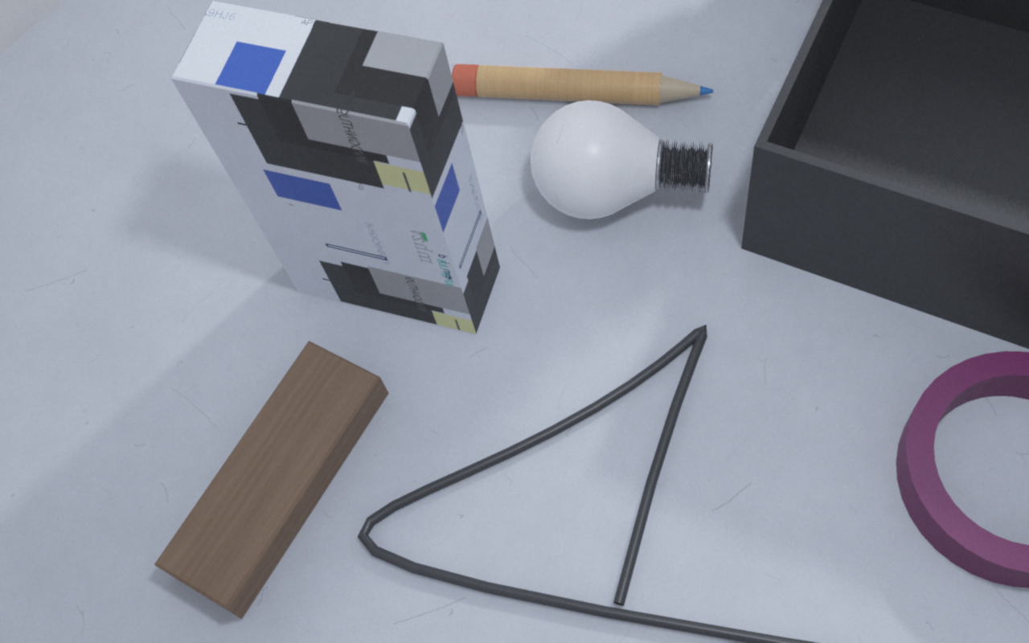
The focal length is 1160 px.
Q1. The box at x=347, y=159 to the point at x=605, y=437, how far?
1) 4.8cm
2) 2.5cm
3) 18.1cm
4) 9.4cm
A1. 3)

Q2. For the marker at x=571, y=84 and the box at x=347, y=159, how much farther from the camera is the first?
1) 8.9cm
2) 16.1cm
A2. 2)

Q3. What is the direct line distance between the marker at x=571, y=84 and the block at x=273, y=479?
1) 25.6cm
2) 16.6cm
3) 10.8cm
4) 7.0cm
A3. 1)

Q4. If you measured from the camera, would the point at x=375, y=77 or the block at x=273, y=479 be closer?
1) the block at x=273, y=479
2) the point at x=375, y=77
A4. 2)

